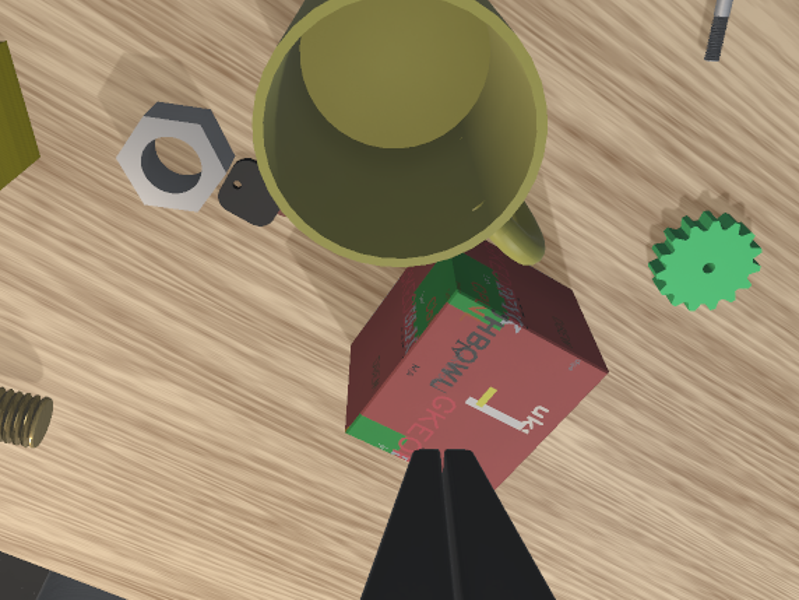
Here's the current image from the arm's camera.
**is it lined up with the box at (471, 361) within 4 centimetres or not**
Nope

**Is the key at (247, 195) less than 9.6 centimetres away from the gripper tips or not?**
Nope

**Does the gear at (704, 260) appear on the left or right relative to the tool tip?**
right

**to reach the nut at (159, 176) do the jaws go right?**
Nope

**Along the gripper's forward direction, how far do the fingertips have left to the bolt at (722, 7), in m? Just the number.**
0.196

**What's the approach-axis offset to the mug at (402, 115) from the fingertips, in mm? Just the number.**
200

